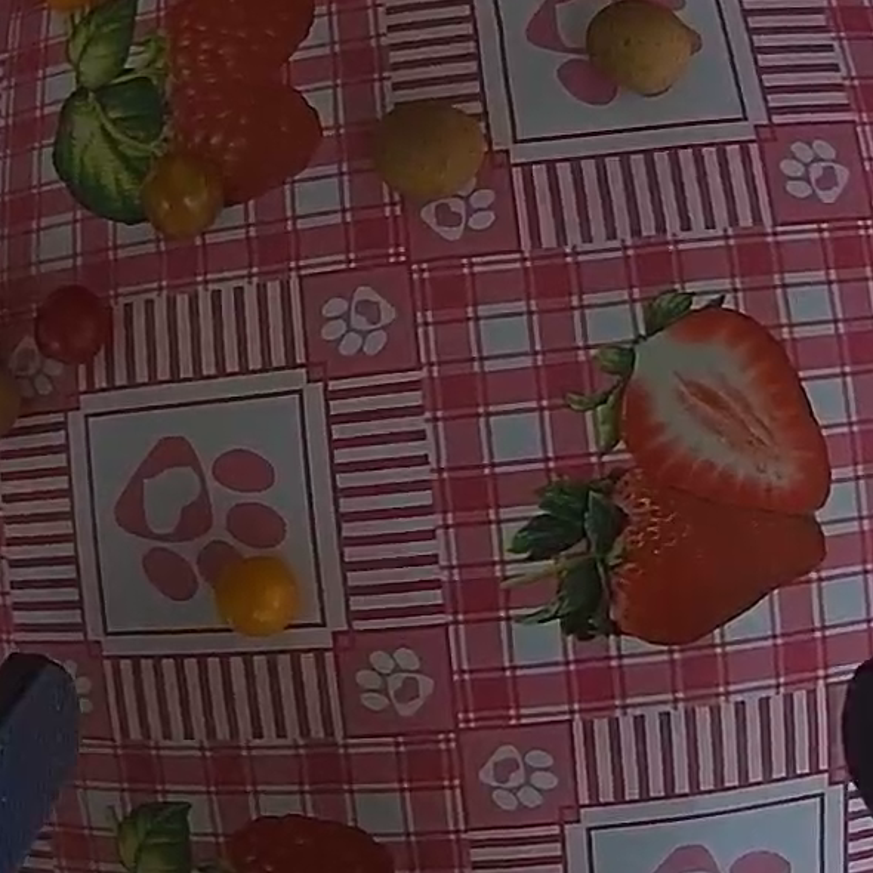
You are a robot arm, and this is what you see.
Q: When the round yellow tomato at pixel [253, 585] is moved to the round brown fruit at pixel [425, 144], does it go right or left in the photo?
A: right
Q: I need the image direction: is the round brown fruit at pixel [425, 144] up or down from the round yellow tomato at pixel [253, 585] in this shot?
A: up
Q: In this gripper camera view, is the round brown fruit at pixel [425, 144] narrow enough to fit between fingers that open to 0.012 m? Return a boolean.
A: false
